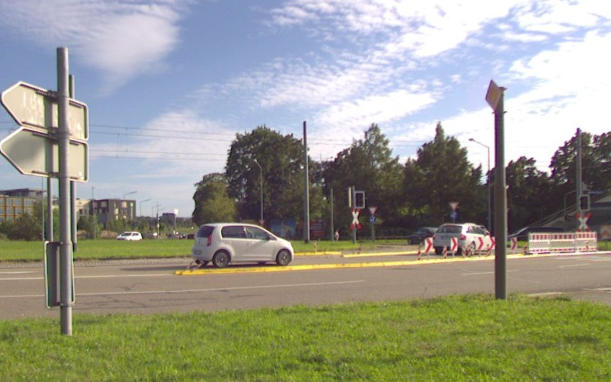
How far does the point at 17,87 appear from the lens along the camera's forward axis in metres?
6.93

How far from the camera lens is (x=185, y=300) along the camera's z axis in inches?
512

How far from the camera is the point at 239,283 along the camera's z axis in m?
16.3

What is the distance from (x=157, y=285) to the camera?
15.9 meters

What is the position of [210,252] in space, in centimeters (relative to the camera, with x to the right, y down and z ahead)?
(-312, 196, 2113)

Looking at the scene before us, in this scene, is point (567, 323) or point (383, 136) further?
point (383, 136)

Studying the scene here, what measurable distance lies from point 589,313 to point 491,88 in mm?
4490

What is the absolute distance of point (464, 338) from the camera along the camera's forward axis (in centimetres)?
768

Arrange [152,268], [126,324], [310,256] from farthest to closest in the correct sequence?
[310,256], [152,268], [126,324]

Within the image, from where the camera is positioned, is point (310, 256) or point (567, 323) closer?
point (567, 323)

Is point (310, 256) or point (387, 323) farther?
point (310, 256)

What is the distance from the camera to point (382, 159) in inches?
2973

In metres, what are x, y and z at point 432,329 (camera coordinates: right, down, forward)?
(1.56, 1.68, 8.36)

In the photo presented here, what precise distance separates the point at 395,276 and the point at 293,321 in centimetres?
998

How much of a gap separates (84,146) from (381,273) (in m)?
13.1

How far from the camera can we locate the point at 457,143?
7163 cm

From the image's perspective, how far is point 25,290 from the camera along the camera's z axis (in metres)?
14.5

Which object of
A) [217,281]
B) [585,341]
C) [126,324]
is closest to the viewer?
[585,341]

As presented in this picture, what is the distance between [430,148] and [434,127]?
8.52ft

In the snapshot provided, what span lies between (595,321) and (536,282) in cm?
892

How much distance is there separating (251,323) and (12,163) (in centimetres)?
361

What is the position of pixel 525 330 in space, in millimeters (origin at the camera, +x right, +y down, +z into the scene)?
(2652, 1671, 8362)

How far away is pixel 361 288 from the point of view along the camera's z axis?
609 inches
